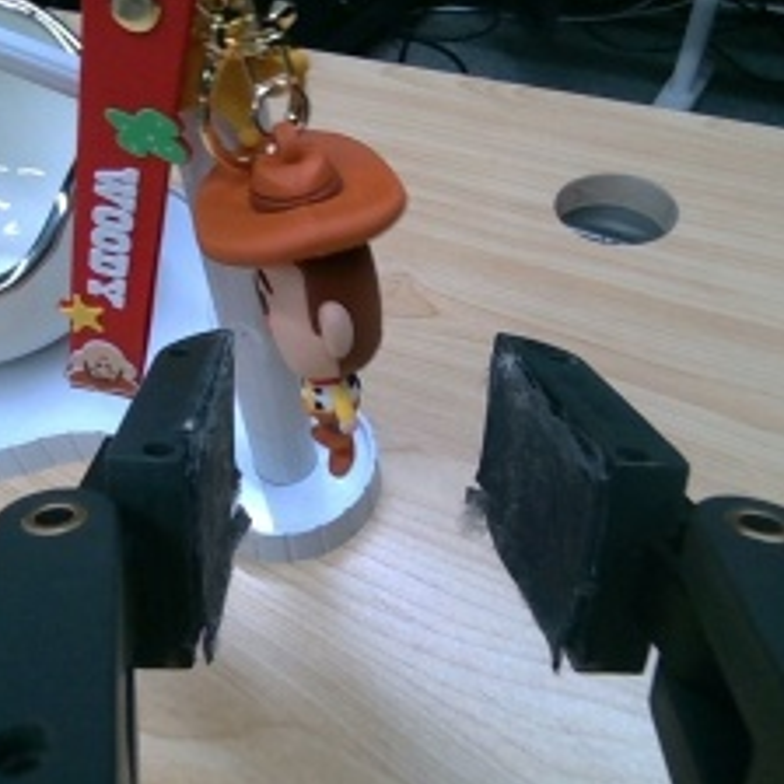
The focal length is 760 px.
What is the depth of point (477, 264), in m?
0.308
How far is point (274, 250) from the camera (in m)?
0.119
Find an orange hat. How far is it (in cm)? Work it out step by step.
Position in the image: (299, 208)
Edges: (201, 194), (404, 194)
Apparent span = 404 − 201 = 203 px
Physical span ≈ 3.6 cm
Distance = focal length × physical span ÷ apparent span = 760 × 3.6 ÷ 203 = 13.5 cm
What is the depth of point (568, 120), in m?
0.367
